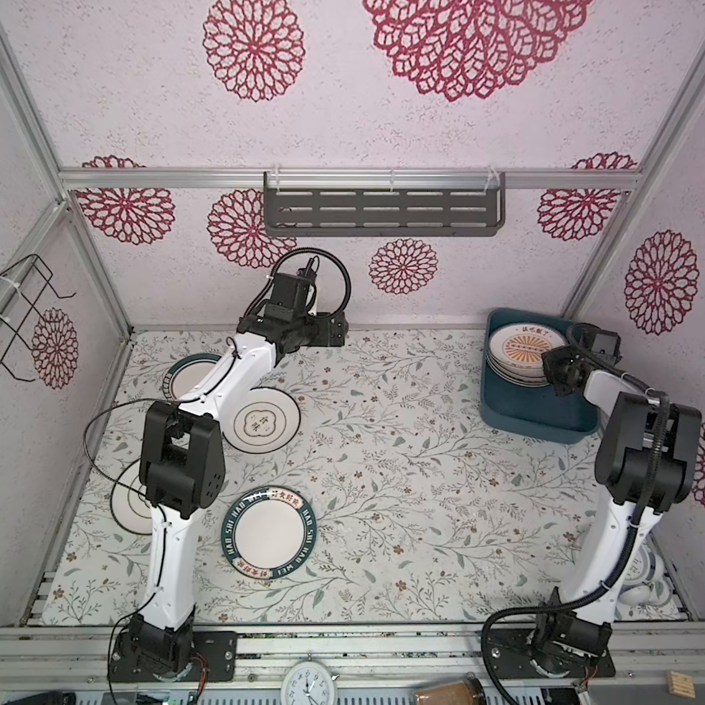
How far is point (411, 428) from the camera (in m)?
1.05
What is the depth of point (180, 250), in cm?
110.2
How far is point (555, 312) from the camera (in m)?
1.25
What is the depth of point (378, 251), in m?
1.12
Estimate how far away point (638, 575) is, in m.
0.80
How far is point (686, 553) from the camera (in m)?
0.87
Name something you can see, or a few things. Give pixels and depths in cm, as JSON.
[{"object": "green rim plate", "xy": [268, 545], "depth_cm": 86.8}]
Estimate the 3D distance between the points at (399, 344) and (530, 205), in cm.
43.7
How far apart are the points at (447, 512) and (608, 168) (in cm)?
78.5
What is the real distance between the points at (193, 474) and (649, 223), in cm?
103.3
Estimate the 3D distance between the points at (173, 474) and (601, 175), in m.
1.01
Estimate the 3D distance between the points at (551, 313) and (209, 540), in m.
1.02
